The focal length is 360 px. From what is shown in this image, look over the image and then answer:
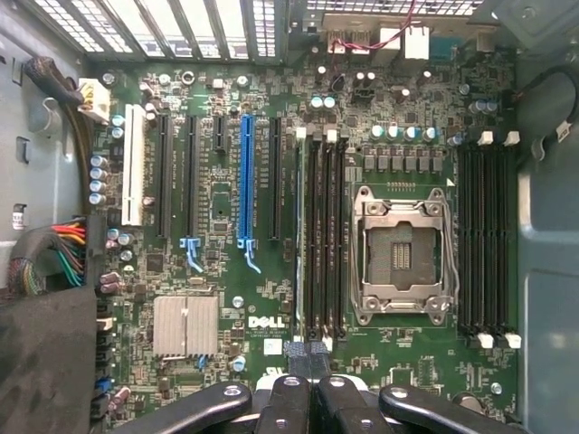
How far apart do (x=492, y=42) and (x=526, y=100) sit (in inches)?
2.03

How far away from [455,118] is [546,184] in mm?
80

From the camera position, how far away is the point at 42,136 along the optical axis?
0.222 metres

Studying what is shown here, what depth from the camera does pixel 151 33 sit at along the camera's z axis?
23.4 centimetres

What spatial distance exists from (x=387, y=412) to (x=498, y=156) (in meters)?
0.253

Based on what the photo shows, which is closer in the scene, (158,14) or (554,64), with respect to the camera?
(158,14)

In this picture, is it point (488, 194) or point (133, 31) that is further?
point (488, 194)

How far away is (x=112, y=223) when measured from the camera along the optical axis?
0.261 metres

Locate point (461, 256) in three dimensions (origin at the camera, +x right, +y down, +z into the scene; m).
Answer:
(0.131, 0.027, 0.269)

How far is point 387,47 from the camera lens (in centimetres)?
24.8

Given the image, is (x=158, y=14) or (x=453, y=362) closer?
(x=158, y=14)

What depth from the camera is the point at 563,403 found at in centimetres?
23.1

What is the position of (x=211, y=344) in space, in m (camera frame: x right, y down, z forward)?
(-0.056, 0.090, 0.257)

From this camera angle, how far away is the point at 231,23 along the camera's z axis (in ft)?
0.725

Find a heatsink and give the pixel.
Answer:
(185, 324)

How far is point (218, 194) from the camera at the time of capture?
0.880 ft

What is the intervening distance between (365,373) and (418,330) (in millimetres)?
52

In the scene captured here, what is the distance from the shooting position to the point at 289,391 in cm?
9.0
